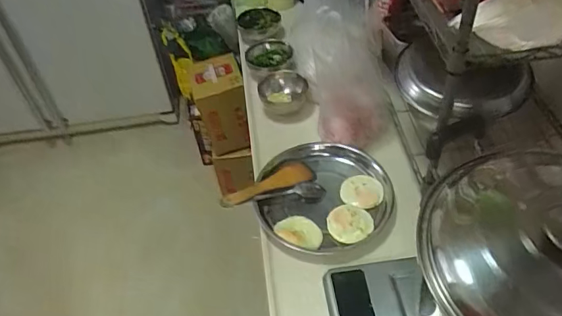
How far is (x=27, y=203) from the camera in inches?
81.71

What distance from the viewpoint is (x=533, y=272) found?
46.3 centimetres

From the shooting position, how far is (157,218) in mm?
2003

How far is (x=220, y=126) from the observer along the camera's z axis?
166.0 centimetres

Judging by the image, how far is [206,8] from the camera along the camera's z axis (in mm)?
2086

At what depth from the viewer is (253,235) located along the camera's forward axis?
174.1 cm

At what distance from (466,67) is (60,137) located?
2.112 m

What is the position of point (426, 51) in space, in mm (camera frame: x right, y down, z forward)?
(246, -181, 784)

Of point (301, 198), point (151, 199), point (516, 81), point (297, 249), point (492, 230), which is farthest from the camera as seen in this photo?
point (151, 199)

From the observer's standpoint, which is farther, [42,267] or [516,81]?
[42,267]

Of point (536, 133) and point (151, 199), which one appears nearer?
point (536, 133)

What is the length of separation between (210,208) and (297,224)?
1.184 m

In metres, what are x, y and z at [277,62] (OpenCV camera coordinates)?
(-0.009, -0.228, 1.102)

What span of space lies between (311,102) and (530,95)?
16.79 inches

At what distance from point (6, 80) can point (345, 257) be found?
6.601 ft

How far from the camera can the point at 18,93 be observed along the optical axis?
2.172 meters

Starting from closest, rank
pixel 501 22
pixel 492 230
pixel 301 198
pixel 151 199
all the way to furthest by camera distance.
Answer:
pixel 492 230 < pixel 501 22 < pixel 301 198 < pixel 151 199

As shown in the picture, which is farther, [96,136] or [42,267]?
[96,136]

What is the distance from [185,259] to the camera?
182.4 cm

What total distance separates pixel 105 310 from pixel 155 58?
110.1 cm

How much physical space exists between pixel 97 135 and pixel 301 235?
70.63 inches

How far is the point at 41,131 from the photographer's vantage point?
2.262 metres

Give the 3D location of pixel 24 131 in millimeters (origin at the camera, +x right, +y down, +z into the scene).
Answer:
(-1253, -130, 2264)
